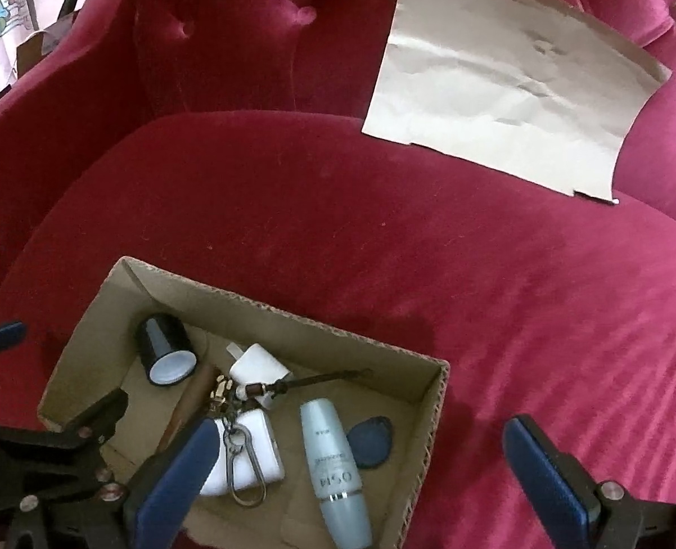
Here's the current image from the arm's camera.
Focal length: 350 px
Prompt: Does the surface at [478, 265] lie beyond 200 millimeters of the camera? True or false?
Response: true

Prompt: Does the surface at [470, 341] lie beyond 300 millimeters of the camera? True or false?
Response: false

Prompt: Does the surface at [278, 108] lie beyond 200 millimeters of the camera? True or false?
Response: true

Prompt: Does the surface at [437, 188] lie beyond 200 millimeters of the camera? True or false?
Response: true

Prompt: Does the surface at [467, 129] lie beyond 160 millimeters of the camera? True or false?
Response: true

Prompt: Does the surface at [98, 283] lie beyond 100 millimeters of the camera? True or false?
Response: true

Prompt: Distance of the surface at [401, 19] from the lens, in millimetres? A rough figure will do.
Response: 299 millimeters

